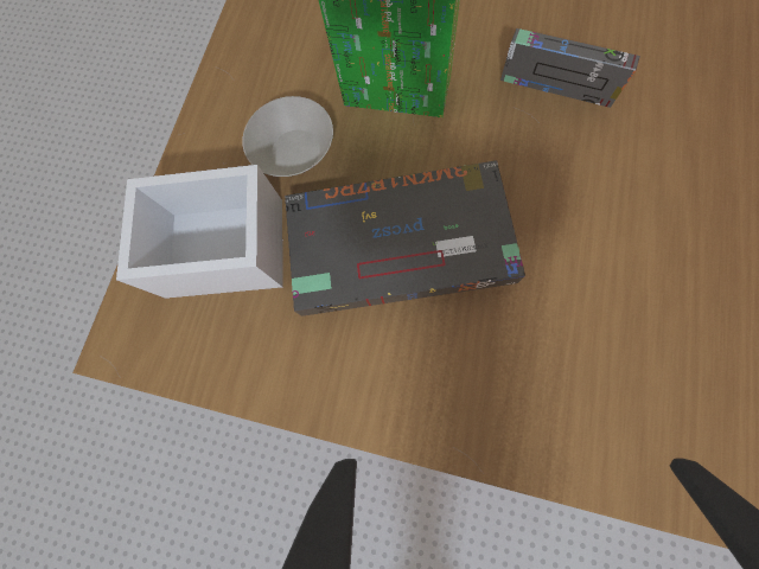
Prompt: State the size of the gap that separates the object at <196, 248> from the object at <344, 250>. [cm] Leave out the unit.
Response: 1.0

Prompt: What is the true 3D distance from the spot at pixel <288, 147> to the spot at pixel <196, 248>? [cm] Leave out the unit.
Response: 13.1

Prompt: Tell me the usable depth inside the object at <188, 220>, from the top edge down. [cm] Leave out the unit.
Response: 5.4

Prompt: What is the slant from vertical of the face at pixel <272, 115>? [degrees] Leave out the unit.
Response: 34

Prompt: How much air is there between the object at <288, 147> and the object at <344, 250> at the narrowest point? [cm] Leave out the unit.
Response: 1.6

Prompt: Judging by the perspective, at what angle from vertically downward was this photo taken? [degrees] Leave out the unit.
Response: 16

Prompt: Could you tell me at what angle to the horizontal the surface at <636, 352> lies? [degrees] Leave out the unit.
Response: 0

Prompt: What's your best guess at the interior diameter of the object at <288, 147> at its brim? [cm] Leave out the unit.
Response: 8.3

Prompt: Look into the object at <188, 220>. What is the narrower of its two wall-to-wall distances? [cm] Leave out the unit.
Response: 7.0

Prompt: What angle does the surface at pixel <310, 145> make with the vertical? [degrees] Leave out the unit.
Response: 90

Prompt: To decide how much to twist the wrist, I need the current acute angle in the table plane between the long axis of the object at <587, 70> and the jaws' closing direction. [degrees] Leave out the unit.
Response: 21

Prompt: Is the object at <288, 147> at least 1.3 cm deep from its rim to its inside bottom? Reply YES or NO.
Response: YES

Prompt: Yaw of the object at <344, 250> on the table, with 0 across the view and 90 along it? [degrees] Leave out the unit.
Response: 8

